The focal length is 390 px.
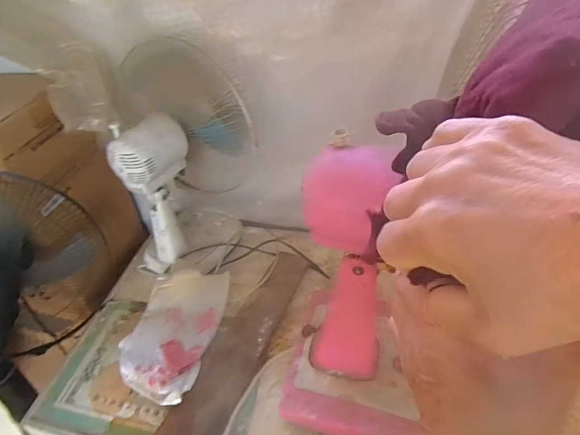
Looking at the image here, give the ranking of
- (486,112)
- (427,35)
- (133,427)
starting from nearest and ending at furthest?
1. (486,112)
2. (133,427)
3. (427,35)

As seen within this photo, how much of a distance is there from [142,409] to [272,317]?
0.901 feet

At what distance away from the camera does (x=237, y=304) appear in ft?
2.65

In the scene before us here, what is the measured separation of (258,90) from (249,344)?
50.5 cm

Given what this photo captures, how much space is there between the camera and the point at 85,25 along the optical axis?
2.629 feet

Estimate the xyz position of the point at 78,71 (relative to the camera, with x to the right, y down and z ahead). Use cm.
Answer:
(-42.9, -29.4, 75.1)

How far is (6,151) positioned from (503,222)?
80.2cm

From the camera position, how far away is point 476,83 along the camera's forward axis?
0.694 feet

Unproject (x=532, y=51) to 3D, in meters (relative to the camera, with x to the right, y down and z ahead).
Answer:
(0.114, -0.079, 0.196)

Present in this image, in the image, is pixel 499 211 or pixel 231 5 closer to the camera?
pixel 499 211

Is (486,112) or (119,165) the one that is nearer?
(486,112)

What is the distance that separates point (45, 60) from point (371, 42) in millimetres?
698

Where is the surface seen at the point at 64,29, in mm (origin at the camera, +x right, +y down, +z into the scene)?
(-490, -407, 803)

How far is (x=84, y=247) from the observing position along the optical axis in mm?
723

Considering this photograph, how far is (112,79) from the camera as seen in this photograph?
2.762 ft

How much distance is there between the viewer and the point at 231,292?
0.80 m

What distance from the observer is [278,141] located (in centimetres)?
85.5

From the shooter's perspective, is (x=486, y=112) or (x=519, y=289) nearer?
(x=519, y=289)

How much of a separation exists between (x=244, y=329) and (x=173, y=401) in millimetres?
166

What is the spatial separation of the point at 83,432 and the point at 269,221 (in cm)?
55.9

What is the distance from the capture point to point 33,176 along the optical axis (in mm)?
714

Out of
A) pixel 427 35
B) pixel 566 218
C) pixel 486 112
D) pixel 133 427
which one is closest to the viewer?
pixel 566 218

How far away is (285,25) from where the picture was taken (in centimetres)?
73.6
